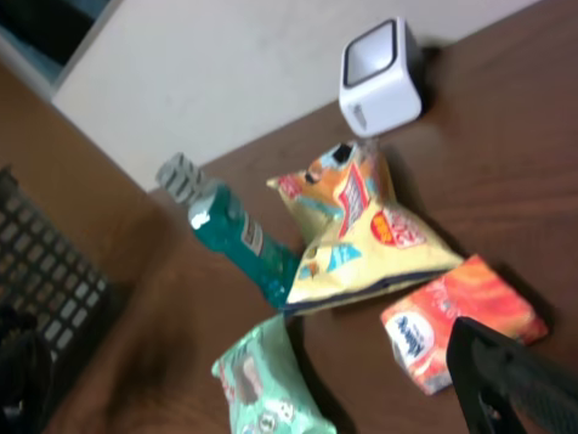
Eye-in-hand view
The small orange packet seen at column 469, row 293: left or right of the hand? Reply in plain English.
For alignment with the small orange packet seen at column 469, row 293, the direction of travel is right.
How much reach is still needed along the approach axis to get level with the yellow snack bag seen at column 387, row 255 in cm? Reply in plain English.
The remaining forward travel before the fingers are even with the yellow snack bag seen at column 387, row 255 is 16.9cm.
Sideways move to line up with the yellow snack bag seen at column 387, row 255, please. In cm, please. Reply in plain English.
The left-right offset of the yellow snack bag seen at column 387, row 255 with respect to the end effector is 10.3cm right.
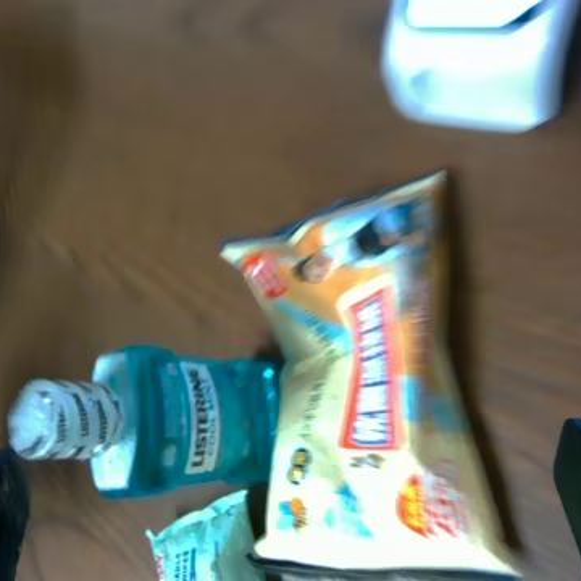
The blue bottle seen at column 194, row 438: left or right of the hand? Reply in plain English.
For alignment with the blue bottle seen at column 194, row 438, the direction of travel is left.
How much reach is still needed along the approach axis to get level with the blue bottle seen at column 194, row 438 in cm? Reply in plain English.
The remaining forward travel before the fingers are even with the blue bottle seen at column 194, row 438 is 13.6cm.
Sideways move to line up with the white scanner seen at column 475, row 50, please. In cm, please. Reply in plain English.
The left-right offset of the white scanner seen at column 475, row 50 with respect to the end effector is 10.1cm right.
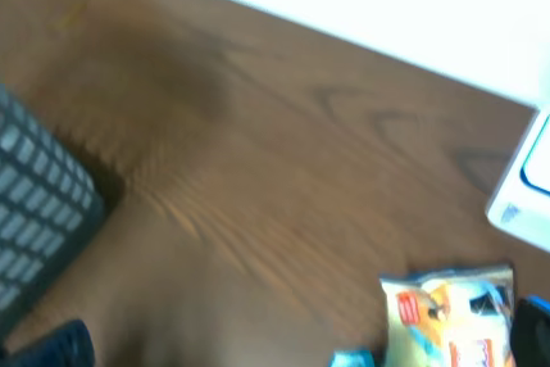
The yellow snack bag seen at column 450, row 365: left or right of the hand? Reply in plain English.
For alignment with the yellow snack bag seen at column 450, row 365, the direction of travel is right.
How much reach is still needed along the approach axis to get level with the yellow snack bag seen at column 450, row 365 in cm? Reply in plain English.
The remaining forward travel before the fingers are even with the yellow snack bag seen at column 450, row 365 is 19.7cm.
